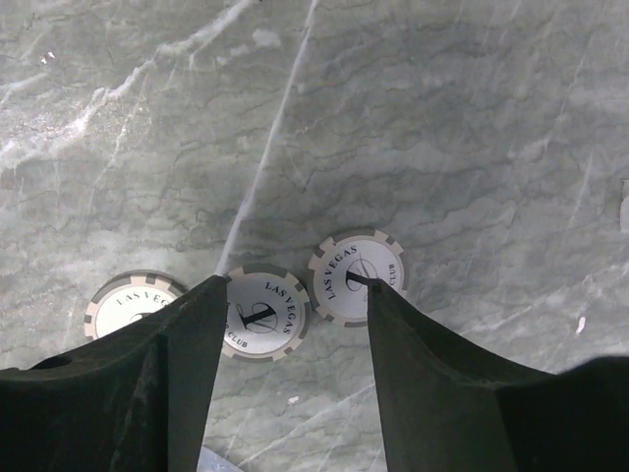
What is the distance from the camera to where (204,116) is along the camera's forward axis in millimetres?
140

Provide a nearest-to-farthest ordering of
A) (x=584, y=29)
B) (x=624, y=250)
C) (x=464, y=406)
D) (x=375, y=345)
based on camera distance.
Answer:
(x=464, y=406), (x=375, y=345), (x=584, y=29), (x=624, y=250)

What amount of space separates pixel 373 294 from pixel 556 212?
0.09 metres

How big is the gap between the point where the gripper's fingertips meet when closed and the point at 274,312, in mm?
18

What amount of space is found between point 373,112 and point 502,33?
0.05m

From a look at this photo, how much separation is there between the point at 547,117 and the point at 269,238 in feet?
0.37

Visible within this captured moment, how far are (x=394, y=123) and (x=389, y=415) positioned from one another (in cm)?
9.6

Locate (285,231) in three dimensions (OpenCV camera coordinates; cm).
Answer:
(-1.1, -0.2, 15.5)

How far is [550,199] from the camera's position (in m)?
0.17

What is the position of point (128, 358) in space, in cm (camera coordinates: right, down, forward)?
(-3.4, 2.3, 7.8)

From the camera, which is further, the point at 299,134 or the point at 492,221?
the point at 492,221

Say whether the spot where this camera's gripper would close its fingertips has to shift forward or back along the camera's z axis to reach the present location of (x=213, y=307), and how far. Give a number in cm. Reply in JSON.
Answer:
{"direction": "back", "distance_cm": 1.8}

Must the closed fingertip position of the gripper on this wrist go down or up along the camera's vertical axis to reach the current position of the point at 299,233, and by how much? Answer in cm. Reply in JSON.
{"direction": "up", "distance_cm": 1.9}

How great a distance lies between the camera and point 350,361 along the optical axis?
17.4 centimetres

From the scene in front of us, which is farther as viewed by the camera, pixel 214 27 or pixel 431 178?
pixel 431 178

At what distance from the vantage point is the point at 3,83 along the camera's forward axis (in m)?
0.13

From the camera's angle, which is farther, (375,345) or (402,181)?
(402,181)

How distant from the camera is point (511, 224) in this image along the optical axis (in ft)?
0.55

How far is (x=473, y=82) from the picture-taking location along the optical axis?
5.92 inches

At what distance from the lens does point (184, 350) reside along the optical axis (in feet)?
0.34

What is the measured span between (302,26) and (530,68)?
83mm

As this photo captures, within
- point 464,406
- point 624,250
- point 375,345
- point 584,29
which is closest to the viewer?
point 464,406

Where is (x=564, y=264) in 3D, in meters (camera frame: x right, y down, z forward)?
(0.104, 0.012, 0.177)

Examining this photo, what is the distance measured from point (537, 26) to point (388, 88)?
57 millimetres

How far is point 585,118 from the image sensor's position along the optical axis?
0.527 ft

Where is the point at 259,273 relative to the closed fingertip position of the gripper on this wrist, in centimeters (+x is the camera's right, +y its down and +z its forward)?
(-1.3, -0.4, 0.7)

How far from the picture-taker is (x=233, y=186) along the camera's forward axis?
0.15 metres
